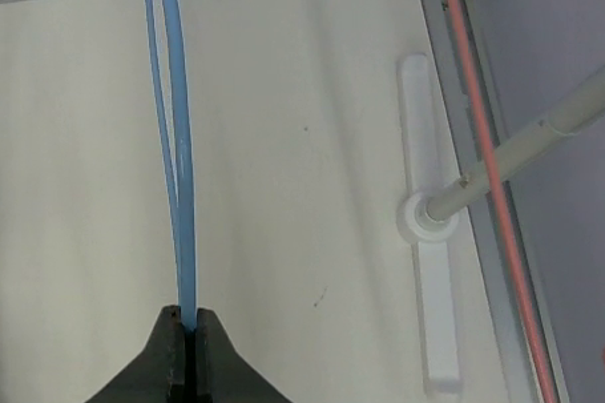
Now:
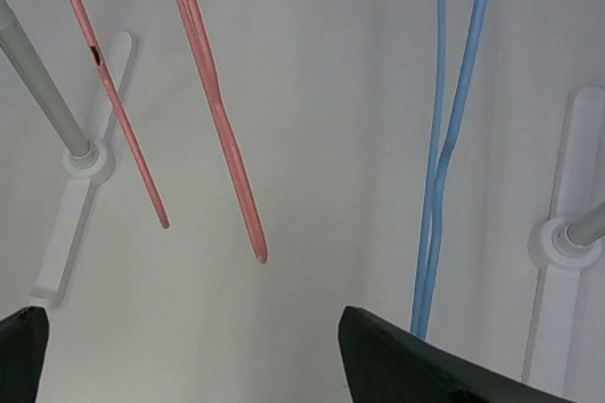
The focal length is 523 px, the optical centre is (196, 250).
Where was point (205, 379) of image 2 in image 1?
out of view
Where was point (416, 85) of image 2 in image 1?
[256, 87]
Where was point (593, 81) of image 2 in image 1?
[414, 45]
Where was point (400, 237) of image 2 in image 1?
[281, 251]
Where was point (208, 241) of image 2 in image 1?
[94, 310]
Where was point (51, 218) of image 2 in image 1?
out of view
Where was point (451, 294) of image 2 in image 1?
[341, 294]
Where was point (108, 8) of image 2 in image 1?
out of view
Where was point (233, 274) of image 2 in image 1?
[130, 337]
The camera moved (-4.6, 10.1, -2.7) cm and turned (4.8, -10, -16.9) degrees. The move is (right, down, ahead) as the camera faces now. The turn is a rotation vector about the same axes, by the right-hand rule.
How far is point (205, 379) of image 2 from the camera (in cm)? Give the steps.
In image 1: out of view, so can't triangulate
Estimated depth ≈ 54.1 cm
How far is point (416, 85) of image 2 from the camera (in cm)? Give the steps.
In image 1: (256, 87)
Lens distortion: small
Corrected for the turn = (256, 87) rotated by (-4.8, 10, 16.9) degrees = (388, 166)
Parallax in y = 166 - 85 = 81 px
Pixels from centre = 166 - 250 = -84 px
Depth = (focal length * move down - pixels from centre * move ahead) / parallax = (523 * 10.1 - (-84) * (-2.7)) / 81 = (5282.3 - 226.8) / 81 = 5055.5 / 81 = 62.4 cm
